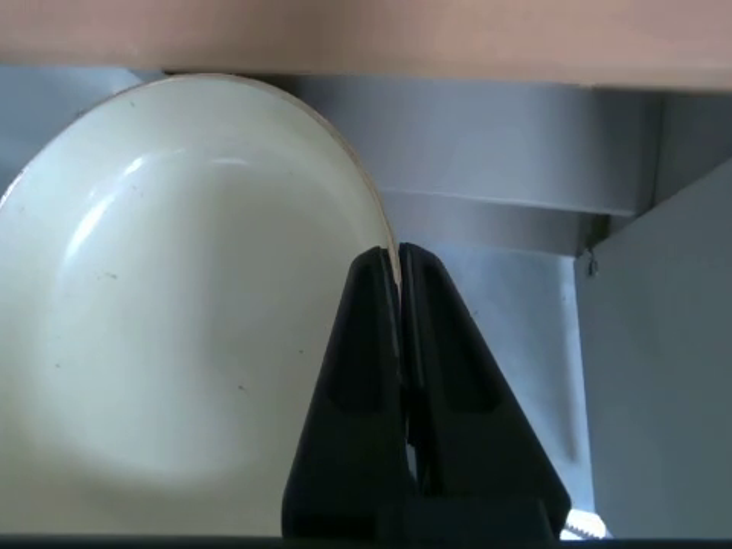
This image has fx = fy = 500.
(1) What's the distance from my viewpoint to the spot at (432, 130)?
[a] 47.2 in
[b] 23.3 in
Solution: [b]
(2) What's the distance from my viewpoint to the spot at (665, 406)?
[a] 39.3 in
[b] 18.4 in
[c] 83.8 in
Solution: [b]
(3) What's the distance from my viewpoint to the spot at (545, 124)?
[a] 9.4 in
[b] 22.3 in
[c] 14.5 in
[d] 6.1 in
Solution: [b]
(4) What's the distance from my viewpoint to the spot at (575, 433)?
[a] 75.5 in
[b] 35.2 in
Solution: [b]
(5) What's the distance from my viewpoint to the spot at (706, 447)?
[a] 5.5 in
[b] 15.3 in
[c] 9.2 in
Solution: [b]
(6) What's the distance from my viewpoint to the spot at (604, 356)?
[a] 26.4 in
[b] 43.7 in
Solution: [a]
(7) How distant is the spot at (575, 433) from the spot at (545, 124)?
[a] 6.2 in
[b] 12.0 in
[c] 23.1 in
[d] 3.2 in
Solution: [c]
